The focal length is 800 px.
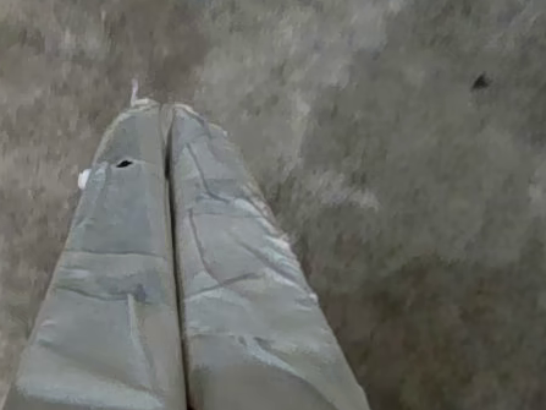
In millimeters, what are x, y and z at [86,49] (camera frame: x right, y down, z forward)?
(-141, -117, 581)

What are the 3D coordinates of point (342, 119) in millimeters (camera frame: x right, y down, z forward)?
(49, -66, 634)

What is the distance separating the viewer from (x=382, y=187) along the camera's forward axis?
641 mm

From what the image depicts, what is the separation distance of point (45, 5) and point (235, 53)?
5.88 inches

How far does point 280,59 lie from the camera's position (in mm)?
623

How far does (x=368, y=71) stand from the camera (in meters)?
0.641

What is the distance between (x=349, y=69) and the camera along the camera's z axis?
2.091 feet

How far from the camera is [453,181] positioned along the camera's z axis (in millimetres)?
657

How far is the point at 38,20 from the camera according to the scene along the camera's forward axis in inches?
22.50

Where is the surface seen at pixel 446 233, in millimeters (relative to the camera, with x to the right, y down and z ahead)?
(126, 21, 654)

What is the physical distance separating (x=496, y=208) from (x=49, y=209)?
13.56 inches

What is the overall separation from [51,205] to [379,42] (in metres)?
0.283

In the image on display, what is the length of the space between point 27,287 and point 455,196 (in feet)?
1.098

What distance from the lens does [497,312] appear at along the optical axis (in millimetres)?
663

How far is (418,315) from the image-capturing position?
64.6 centimetres

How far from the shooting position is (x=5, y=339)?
558mm
